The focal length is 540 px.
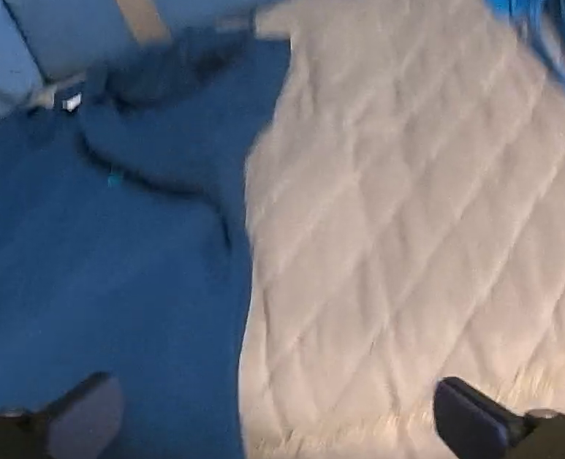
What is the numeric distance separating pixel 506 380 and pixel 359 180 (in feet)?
0.639

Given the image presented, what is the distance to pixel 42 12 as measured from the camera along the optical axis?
661 mm

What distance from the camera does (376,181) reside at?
0.420 meters

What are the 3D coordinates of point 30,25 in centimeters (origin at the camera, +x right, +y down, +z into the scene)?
(-36.0, -29.5, 68.1)

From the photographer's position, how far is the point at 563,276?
1.047 feet

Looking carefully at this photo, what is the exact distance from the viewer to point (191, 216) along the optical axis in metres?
0.439

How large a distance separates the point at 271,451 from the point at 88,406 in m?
0.254

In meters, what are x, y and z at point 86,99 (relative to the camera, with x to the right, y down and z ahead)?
(-0.247, -0.167, 0.644)

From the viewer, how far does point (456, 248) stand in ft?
1.181

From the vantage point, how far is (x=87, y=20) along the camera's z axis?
26.17 inches

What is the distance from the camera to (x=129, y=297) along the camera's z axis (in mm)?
400

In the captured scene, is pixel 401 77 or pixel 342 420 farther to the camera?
pixel 401 77

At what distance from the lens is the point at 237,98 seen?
0.539 m

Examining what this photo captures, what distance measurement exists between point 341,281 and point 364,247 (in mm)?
31

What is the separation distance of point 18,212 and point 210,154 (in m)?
0.255

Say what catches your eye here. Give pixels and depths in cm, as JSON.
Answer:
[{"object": "small white tag", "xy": [69, 101], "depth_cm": 65.6}, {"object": "bare quilt", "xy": [503, 233], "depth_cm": 35.4}]

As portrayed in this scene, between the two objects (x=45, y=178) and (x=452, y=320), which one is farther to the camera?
(x=45, y=178)

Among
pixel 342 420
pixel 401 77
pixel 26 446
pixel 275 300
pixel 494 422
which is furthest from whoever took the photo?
pixel 401 77
